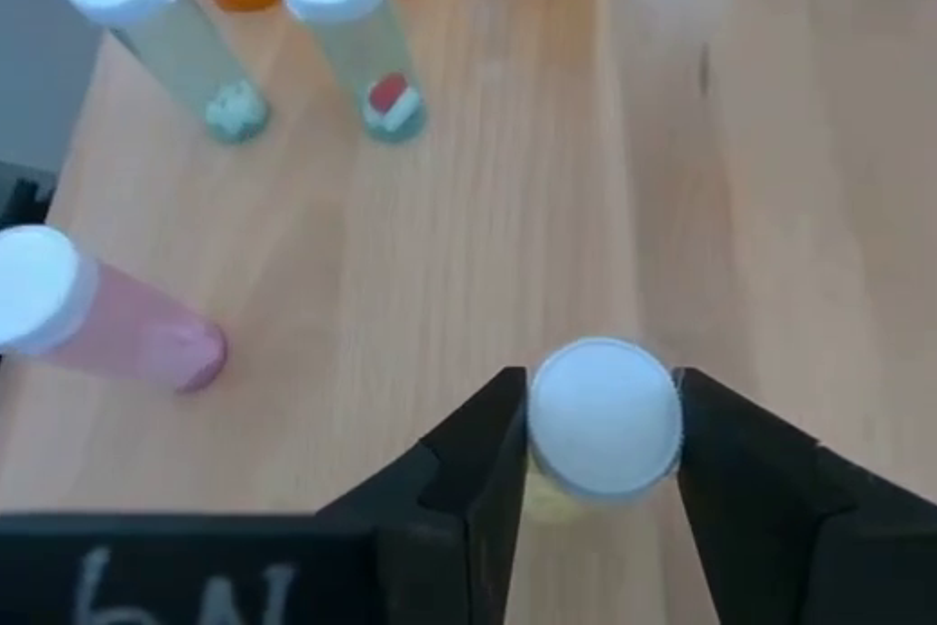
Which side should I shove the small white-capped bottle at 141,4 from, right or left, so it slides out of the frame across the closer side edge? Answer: Right
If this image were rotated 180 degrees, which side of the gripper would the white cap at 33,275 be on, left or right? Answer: Right
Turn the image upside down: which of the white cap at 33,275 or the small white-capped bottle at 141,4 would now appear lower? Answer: The small white-capped bottle
